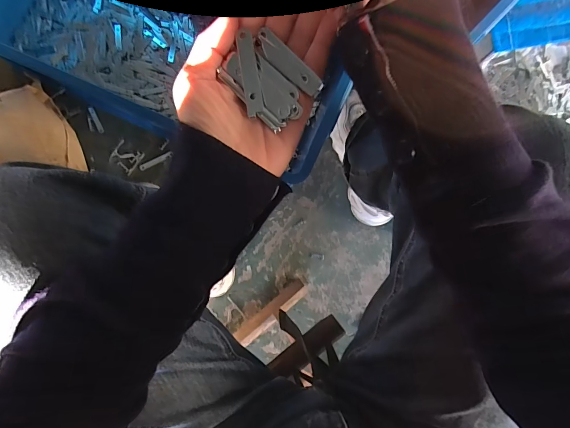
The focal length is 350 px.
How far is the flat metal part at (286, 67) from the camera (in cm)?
21.2
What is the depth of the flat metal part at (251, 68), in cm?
21.0
